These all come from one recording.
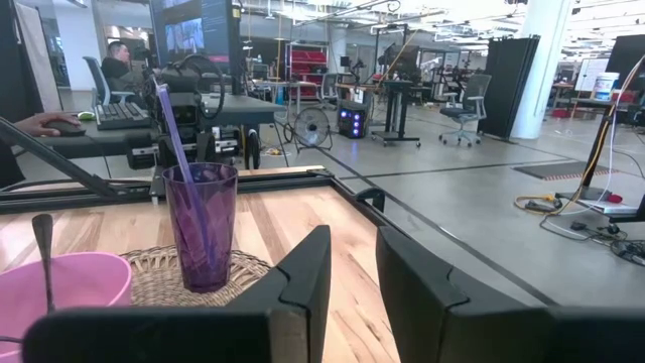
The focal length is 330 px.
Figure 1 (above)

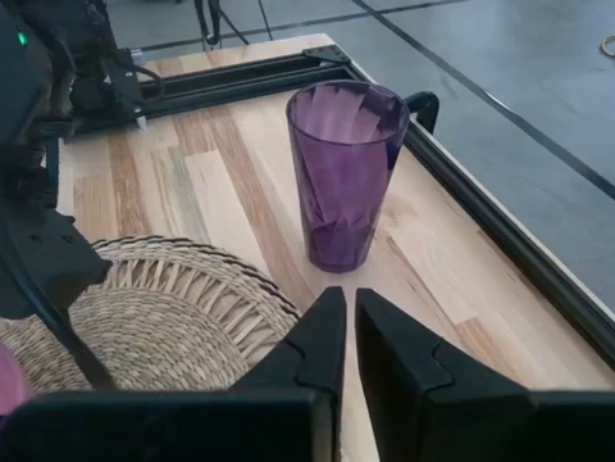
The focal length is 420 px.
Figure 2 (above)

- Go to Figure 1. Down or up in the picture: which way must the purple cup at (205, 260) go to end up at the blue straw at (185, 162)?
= up
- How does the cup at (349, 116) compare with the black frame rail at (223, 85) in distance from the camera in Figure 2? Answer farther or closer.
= closer
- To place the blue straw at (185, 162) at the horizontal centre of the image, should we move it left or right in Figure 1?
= right
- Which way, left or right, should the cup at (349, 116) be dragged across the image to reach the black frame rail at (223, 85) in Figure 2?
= left
